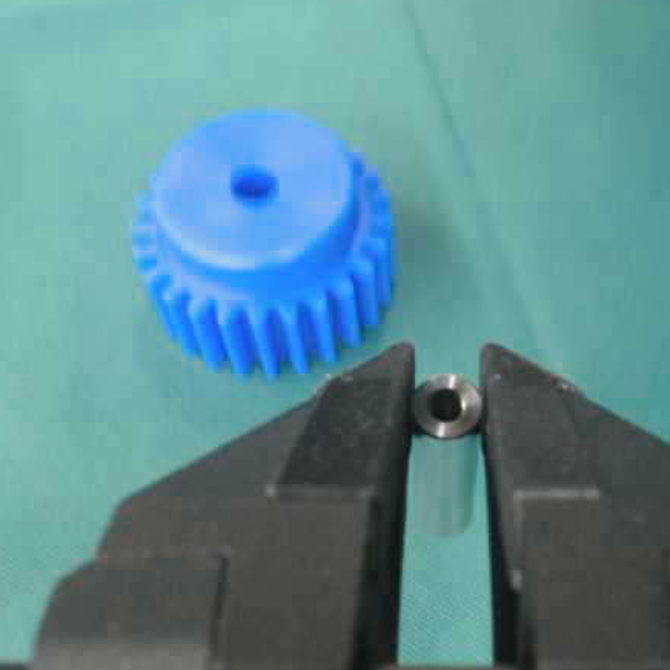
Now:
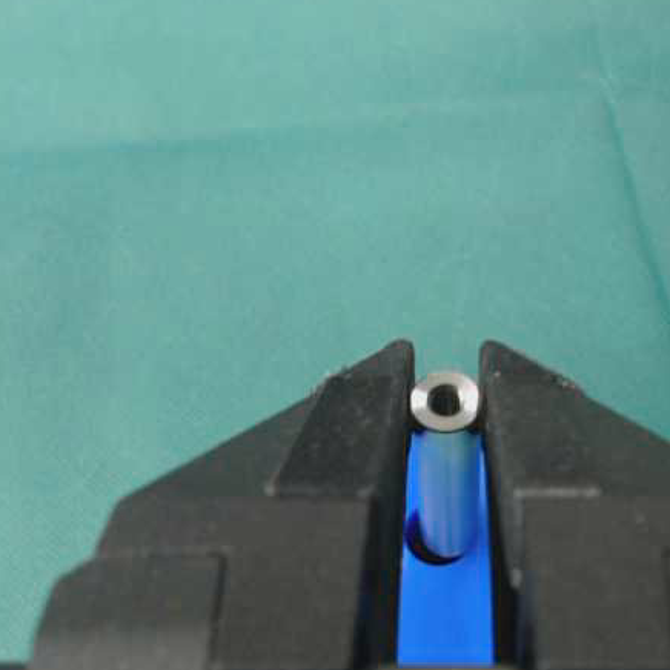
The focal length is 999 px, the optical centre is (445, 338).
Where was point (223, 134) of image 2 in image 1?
[102, 4]
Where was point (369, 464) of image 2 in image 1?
on the gripper
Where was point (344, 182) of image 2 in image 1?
[197, 28]
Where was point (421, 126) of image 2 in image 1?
out of view
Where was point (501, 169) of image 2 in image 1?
[316, 13]
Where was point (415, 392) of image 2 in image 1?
moved
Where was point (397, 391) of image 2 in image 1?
on the gripper
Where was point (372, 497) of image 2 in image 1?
on the gripper
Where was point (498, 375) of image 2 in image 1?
on the gripper
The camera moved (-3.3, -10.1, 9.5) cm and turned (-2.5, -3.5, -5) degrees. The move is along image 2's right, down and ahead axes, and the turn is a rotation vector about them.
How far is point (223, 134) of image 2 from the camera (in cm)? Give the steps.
Same point in image 1: (102, 4)
Lens distortion: small
Corrected for the turn = (102, 4) rotated by (2.5, 3.5, 5) degrees = (196, -65)
Disparity in y = -65 - 134 = -199 px
Pixels from centre = -65 - 338 = -403 px
Depth = (focal length * move down - pixels from centre * move ahead) / disparity = (999 * (-10.1) - (-403) * 9.5) / (-199) = (-10089.9 - (-3828.5)) / (-199) = -6261.4 / (-199) = 31.5 cm
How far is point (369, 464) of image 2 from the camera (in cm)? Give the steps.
Same point in image 1: it moves with the camera, so can't triangulate
Depth by eye ~ 10.5 cm
